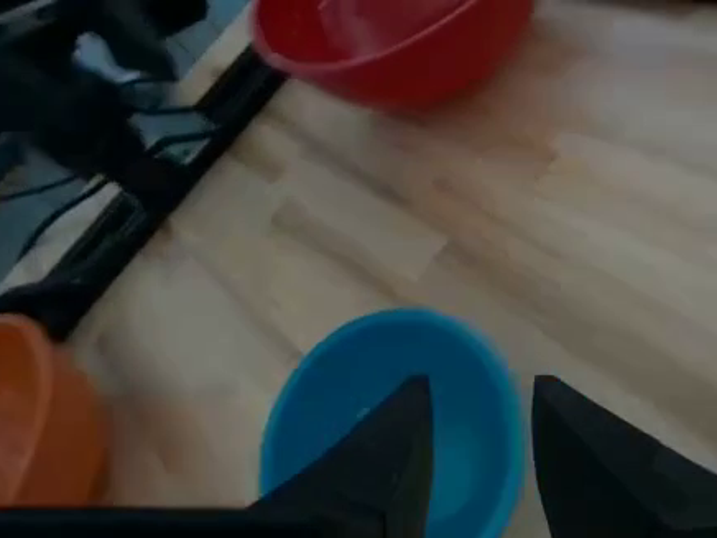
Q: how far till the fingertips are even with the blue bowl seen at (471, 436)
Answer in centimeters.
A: about 15.9 centimeters
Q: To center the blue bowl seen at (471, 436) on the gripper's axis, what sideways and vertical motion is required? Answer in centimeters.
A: right: 1.0 centimeters / down: 12.3 centimeters
